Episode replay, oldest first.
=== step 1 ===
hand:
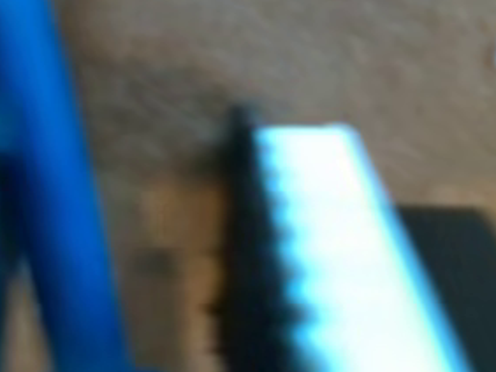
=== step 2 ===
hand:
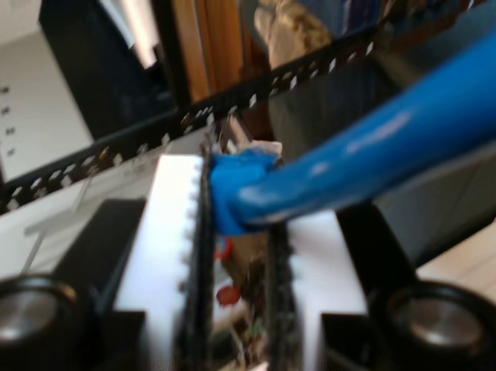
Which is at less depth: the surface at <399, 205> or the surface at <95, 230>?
surface at <95, 230>
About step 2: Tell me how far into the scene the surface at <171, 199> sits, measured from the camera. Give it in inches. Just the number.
3.6
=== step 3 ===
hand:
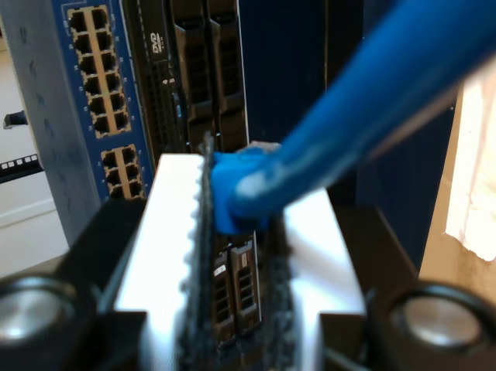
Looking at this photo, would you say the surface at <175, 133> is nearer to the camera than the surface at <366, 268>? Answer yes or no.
no
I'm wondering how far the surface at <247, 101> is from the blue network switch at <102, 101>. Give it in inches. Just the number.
4.4
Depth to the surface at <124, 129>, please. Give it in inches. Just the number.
12.5
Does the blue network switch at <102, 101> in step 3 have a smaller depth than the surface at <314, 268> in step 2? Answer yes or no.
no
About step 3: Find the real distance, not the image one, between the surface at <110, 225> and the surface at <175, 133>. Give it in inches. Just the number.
10.0
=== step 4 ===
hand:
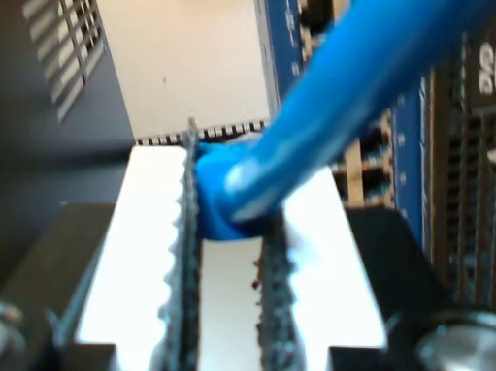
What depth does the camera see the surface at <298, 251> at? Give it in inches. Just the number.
3.3
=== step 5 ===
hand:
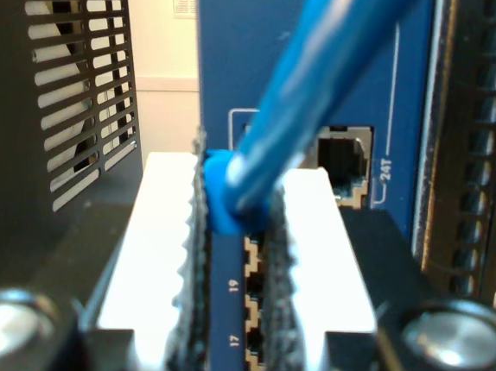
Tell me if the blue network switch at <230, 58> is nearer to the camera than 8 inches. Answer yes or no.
yes
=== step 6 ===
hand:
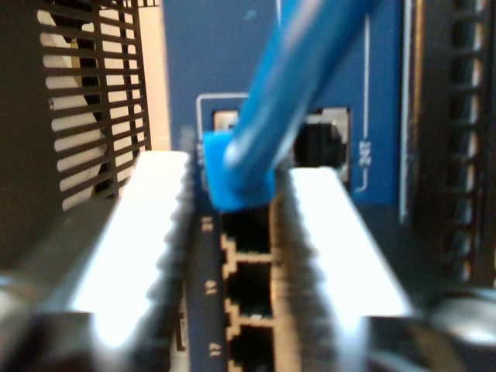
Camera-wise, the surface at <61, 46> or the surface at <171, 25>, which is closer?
surface at <171, 25>
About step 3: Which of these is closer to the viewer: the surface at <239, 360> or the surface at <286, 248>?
surface at <286, 248>
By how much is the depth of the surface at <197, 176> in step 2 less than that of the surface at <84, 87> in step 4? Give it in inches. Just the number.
16.4
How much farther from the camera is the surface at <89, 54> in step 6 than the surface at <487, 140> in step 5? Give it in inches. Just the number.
11.6
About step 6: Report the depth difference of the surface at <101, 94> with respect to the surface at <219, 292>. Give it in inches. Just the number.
12.3
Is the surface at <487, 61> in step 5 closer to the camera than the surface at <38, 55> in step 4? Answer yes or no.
yes
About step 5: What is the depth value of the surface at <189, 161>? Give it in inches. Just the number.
4.2
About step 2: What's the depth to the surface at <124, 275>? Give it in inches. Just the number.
2.9
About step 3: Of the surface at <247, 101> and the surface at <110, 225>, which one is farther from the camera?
surface at <247, 101>
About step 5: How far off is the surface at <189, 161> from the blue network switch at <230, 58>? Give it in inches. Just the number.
0.9
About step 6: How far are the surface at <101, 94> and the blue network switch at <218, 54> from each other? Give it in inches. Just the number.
13.8
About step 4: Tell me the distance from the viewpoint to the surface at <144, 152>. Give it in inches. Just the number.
4.3
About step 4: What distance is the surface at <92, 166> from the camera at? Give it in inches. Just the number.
20.1
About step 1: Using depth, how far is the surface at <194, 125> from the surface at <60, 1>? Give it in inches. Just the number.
0.6
